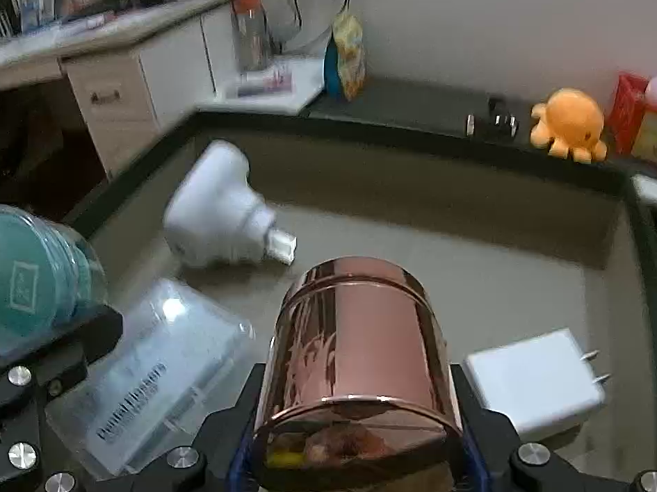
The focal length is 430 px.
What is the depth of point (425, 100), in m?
1.066
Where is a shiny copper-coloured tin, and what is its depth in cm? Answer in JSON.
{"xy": [363, 383], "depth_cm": 7.9}
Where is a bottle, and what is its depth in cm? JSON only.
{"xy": [252, 29], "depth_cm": 108.5}
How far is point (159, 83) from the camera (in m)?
0.887
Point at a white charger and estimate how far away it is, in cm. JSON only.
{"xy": [537, 387], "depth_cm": 14.6}
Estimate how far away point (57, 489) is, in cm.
5.9
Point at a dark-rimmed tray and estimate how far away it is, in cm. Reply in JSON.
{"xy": [652, 279], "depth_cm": 15.1}
